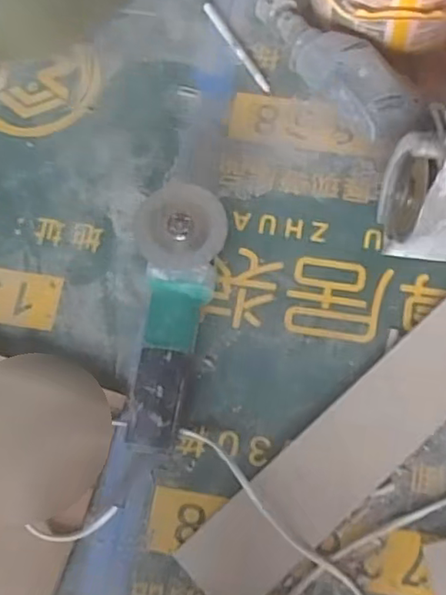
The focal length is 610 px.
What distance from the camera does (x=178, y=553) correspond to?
0.62 m

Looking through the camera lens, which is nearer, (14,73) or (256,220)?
(256,220)

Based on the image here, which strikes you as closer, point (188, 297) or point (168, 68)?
point (188, 297)

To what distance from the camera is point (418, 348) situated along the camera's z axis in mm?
795

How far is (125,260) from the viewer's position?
734mm

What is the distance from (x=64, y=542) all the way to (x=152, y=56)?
23.34 inches

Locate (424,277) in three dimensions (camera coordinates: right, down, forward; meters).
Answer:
(0.232, -0.023, 0.691)

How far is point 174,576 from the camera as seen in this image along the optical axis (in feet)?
2.04

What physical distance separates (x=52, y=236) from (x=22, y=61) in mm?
238

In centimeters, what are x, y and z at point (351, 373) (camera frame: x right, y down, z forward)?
(14.3, 8.4, 66.5)

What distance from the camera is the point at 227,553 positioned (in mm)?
615

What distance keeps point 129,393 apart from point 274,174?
0.31 meters

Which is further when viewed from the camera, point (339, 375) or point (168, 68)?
point (168, 68)

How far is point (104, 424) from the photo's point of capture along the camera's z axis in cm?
66.8

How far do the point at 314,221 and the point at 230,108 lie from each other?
185 mm

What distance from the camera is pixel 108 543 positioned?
633 mm

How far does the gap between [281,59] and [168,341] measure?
402 millimetres

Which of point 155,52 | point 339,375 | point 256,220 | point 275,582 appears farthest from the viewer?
point 155,52

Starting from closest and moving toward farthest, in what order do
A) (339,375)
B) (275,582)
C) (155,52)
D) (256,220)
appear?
(275,582), (339,375), (256,220), (155,52)

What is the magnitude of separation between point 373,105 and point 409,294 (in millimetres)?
219

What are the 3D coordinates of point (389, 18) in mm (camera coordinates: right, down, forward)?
(188, -313, 703)

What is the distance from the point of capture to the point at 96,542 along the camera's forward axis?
0.64 meters

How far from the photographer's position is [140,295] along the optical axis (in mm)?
718
